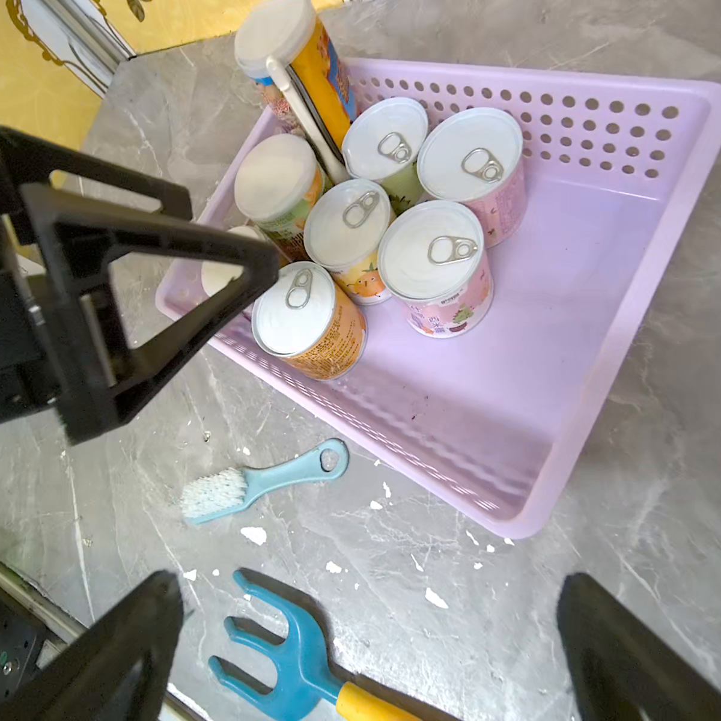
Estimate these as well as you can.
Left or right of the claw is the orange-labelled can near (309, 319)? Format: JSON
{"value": "left"}
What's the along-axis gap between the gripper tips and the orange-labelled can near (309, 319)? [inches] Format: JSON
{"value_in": 8.9}
